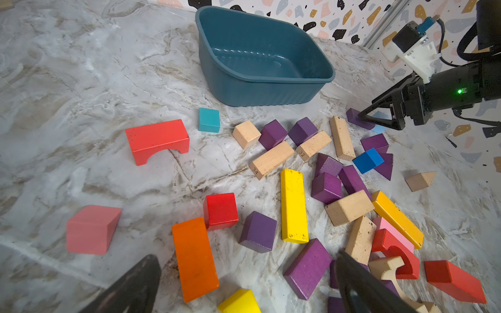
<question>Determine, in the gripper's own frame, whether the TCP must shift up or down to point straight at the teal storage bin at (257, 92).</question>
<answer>up</answer>
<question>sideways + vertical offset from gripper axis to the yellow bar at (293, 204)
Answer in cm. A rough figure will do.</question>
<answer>6 to the right, then 6 down</answer>
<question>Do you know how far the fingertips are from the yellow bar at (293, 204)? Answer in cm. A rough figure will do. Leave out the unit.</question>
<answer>14</answer>
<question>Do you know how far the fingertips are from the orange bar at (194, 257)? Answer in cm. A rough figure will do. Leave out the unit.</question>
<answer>8</answer>
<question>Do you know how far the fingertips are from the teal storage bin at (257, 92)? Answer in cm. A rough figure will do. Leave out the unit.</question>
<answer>22</answer>
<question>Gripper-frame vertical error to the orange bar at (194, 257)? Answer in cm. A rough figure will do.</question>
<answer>5 down</answer>
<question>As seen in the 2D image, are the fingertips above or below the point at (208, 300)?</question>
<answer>above</answer>
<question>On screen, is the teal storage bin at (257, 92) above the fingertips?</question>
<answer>yes</answer>
